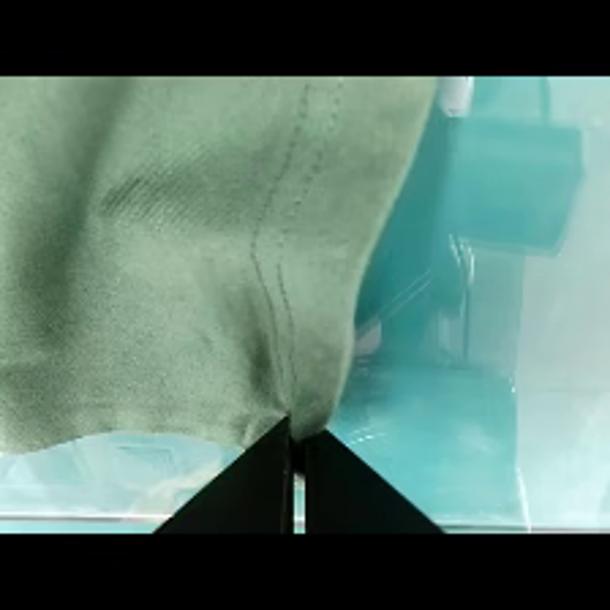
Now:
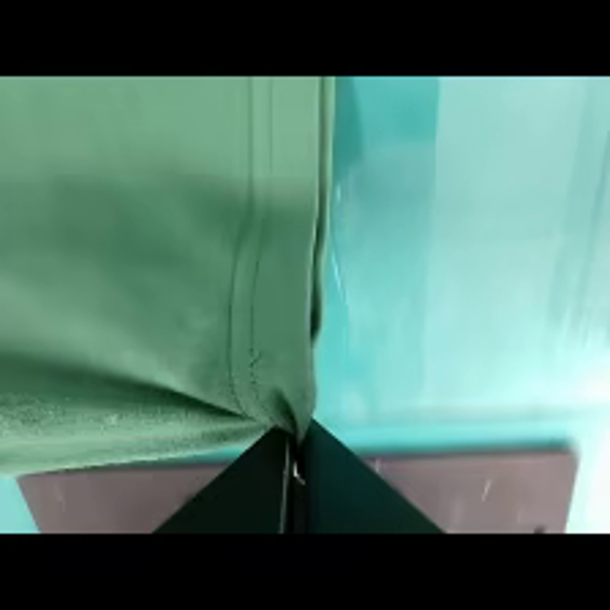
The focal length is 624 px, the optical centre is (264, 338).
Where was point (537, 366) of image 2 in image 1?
out of view
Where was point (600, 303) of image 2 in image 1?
out of view
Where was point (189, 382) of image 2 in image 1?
hidden
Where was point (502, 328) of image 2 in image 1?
out of view
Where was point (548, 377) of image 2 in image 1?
out of view
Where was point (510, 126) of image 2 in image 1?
out of view
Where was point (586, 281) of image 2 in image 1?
out of view
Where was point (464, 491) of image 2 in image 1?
out of view
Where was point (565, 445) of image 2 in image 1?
out of view
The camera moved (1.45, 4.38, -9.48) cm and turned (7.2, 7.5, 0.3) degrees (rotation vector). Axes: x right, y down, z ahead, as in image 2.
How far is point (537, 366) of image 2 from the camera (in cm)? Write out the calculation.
In image 1: out of view, so can't triangulate
Estimated depth ≈ 27.5 cm
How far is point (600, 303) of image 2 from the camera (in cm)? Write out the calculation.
In image 1: out of view, so can't triangulate
Estimated depth ≈ 25.9 cm
